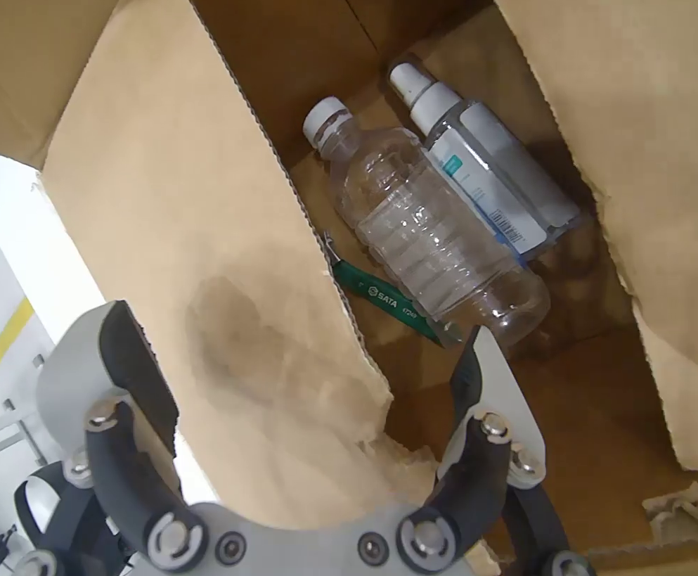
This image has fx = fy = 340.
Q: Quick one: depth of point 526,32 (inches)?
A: Approximately 4.6 in.
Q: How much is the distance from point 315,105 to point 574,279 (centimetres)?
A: They're about 20.1 cm apart.
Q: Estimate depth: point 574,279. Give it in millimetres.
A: The camera is 229 mm from point 574,279.
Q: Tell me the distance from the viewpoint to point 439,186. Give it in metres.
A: Roughly 0.197 m.
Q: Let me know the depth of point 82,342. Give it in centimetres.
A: 7.8 cm.
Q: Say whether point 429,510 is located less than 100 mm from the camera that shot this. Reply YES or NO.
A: YES
